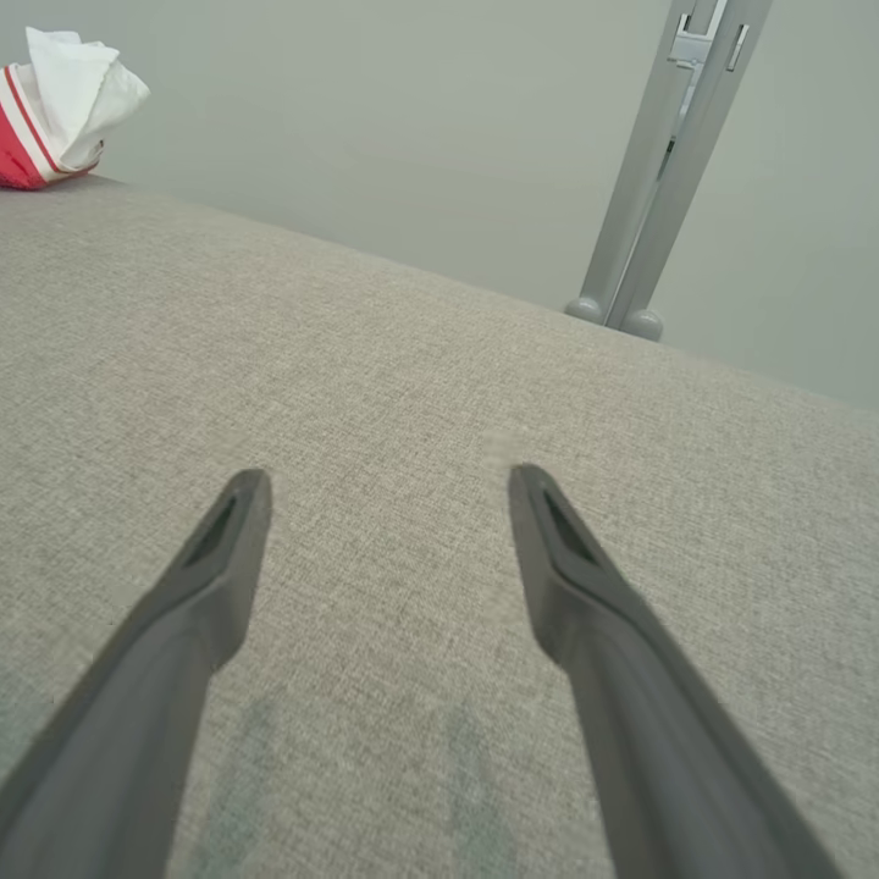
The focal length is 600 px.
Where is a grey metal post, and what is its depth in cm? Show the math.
Position in the image: (659, 159)
Opposite edges: (628, 144), (704, 169)
Span in the image = sqrt((704 - 628)^2 + (169 - 144)^2) = 80 px
Actual span: about 6.5 cm
Depth = focal length * actual span / span in the image = 600 * 6.5 / 80 = 48.8 cm
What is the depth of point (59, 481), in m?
0.197
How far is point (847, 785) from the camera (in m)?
0.135
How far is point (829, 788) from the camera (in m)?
0.134
